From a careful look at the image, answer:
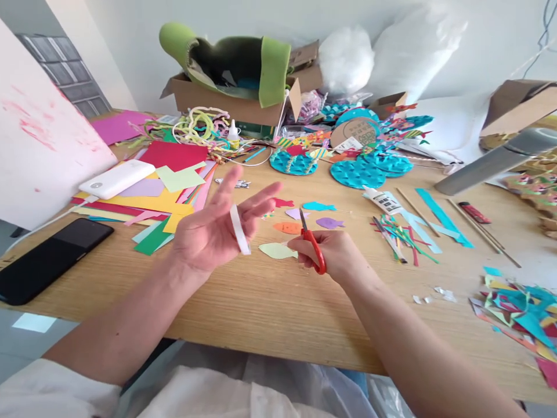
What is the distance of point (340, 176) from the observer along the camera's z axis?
1.747 feet

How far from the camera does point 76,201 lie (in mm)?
312

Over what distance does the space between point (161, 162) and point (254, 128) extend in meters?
0.374

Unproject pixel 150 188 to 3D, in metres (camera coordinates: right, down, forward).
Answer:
(-0.291, -0.061, 0.375)

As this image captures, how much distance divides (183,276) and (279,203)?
0.289m

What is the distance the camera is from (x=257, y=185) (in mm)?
468

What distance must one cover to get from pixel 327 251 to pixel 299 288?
118 mm

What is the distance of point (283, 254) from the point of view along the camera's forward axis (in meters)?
0.339

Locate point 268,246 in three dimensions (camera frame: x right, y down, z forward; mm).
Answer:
(-19, 94, 342)

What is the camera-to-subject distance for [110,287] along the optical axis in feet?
0.777

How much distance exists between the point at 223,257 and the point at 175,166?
0.385 m

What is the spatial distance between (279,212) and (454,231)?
1.303 ft

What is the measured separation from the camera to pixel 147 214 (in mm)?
330

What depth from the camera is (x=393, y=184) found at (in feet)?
1.837

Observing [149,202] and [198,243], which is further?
[149,202]

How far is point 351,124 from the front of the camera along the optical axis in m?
0.623

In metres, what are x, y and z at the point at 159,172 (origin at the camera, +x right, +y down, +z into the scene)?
(-0.299, -0.123, 0.419)

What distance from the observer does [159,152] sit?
457 millimetres

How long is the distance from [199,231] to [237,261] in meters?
0.167
